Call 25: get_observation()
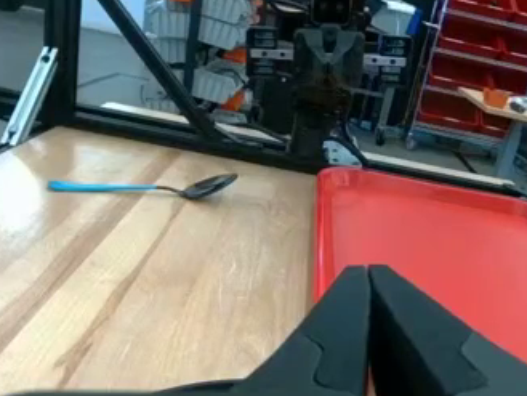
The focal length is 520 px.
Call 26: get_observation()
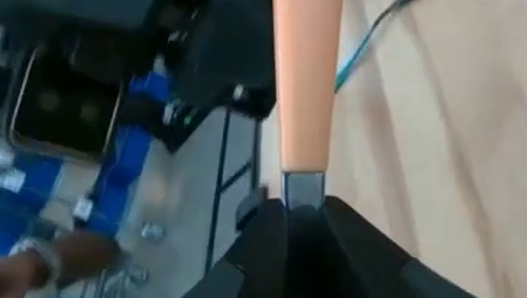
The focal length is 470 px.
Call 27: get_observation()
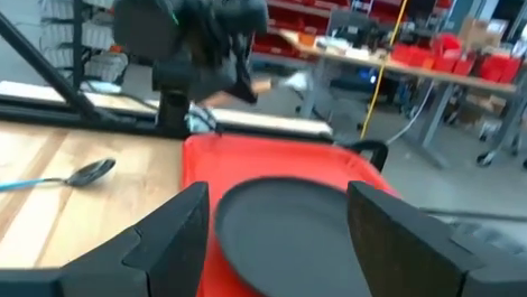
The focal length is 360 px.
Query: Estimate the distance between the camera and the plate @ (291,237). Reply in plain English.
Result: The depth is 18.1 inches.
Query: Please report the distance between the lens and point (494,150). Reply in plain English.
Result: About 121.8 inches from the camera.
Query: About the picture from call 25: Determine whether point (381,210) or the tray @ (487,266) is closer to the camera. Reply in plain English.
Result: the tray @ (487,266)
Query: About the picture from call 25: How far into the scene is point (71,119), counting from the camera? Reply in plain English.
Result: Approximately 28.8 inches.
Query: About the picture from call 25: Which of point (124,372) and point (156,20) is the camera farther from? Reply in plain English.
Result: Point (156,20) is more distant.
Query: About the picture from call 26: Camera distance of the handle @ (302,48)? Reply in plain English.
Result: 3.1 inches or so.
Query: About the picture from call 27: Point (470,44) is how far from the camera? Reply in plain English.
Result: It's 110.1 inches away.
